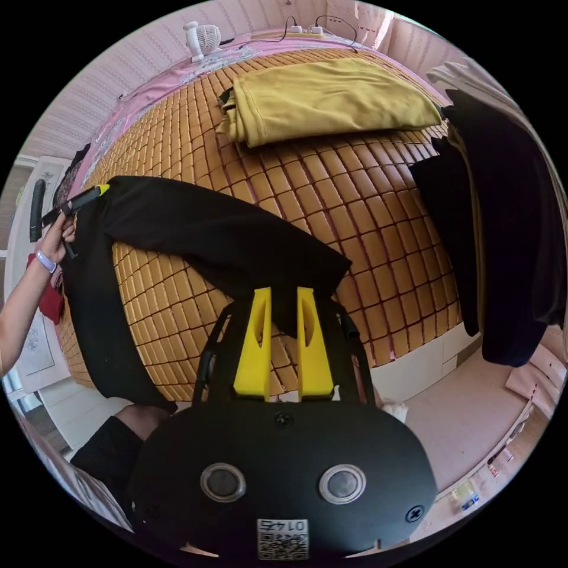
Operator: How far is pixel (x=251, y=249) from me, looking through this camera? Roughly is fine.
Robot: 0.17 m
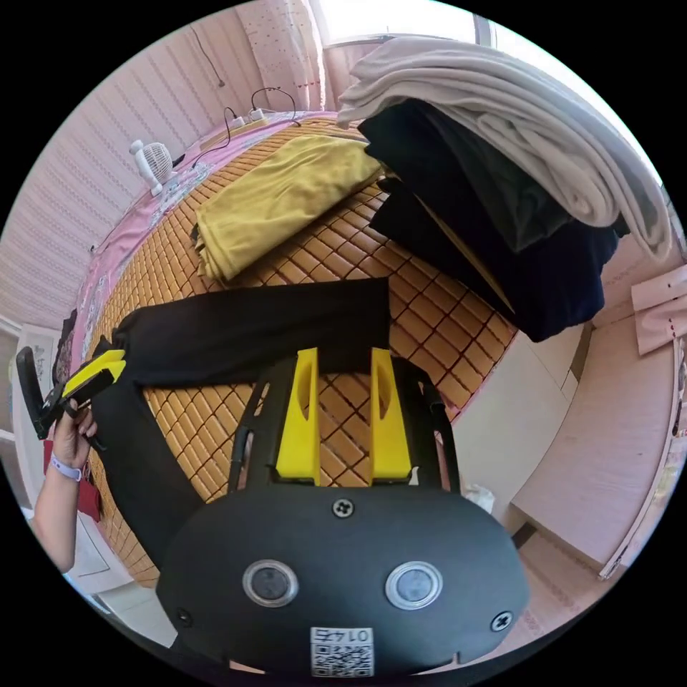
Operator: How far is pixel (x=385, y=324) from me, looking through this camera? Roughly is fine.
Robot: 0.20 m
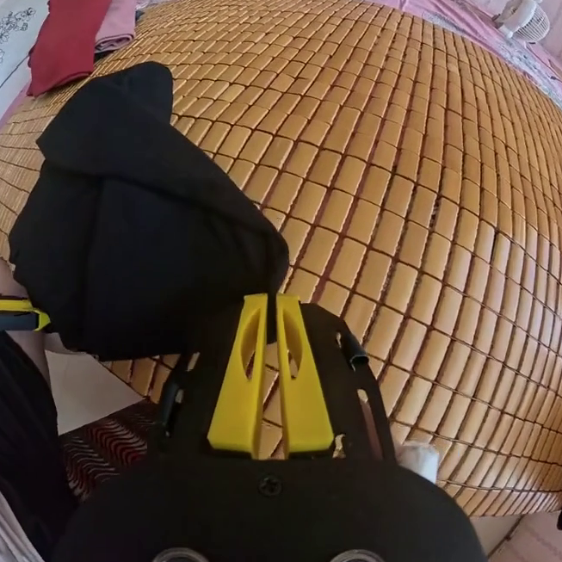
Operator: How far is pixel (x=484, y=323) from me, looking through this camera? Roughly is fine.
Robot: 0.16 m
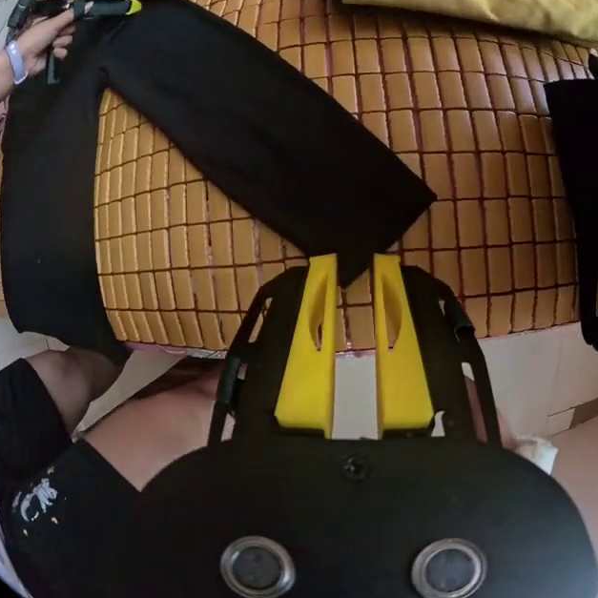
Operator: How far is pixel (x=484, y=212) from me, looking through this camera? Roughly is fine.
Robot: 0.16 m
